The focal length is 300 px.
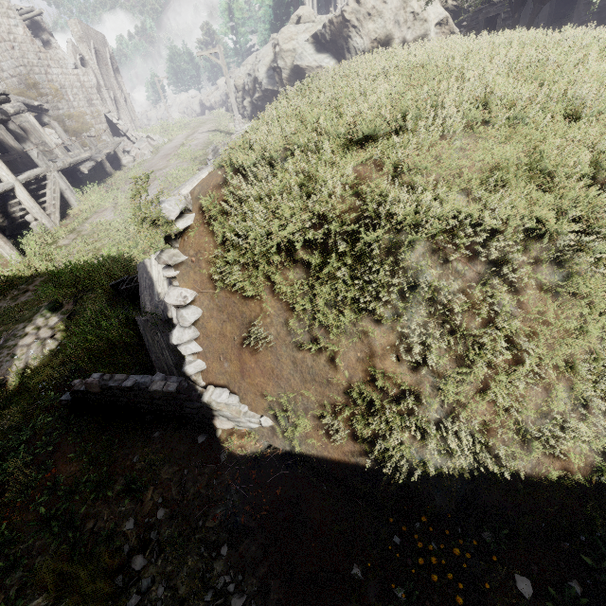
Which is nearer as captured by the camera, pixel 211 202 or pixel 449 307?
pixel 449 307

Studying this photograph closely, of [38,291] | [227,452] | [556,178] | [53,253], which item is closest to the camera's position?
[556,178]

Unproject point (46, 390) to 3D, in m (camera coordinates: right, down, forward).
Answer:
(-4.79, 1.64, 5.67)

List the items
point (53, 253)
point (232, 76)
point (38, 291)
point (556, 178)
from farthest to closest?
1. point (232, 76)
2. point (53, 253)
3. point (38, 291)
4. point (556, 178)

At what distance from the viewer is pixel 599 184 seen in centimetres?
260

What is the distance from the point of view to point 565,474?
2.69 m

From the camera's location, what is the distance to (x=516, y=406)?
2785 mm

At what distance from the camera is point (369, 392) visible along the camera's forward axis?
10.5 feet

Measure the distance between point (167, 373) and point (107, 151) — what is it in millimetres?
17963

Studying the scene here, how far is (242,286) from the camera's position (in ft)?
11.5

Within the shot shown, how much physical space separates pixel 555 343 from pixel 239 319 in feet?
10.5

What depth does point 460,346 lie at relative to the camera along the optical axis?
2885 mm

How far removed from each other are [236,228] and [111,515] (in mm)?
3952

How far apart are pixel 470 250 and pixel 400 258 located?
0.63m

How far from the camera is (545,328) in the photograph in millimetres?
2662

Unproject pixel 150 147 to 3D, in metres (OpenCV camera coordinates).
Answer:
(-11.28, -11.49, 22.36)

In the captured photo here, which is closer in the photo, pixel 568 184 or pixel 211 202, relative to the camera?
pixel 568 184

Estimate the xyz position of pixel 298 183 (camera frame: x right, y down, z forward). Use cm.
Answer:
(-4, -121, 305)

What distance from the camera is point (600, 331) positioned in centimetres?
258

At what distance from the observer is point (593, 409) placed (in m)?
2.69

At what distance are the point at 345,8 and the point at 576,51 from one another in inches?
685

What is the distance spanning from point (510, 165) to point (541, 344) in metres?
1.63
